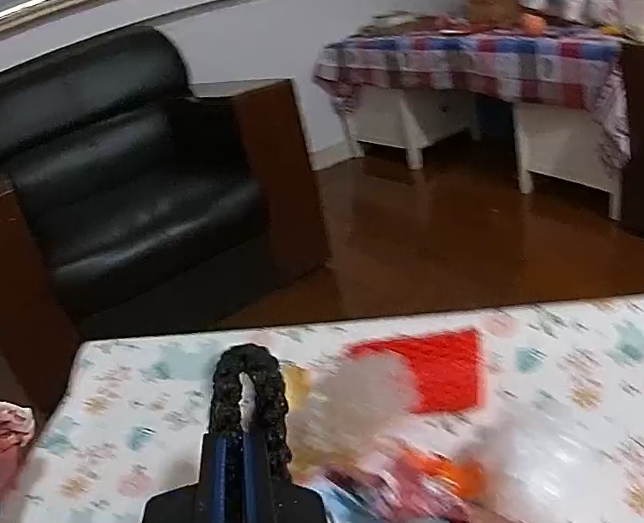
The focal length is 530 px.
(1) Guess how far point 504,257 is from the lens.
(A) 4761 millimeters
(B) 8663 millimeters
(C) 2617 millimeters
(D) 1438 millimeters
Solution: (D)
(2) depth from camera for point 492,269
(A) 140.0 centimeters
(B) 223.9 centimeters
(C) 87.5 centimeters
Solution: (A)
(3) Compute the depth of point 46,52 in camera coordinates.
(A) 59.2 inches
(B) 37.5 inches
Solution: (A)
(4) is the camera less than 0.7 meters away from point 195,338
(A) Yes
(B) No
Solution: (A)
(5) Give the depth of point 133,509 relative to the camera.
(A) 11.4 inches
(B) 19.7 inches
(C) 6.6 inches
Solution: (A)
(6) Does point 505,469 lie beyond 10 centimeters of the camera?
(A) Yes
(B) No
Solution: (A)
